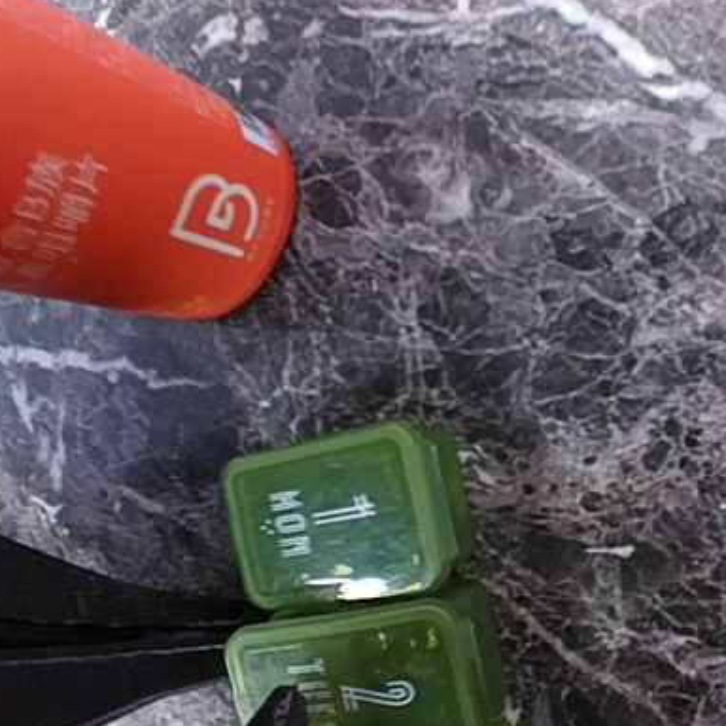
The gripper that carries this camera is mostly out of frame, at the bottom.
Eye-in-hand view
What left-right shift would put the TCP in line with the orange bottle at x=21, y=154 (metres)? Left 0.059 m
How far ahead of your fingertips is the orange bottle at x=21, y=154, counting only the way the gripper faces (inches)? 0.9 in
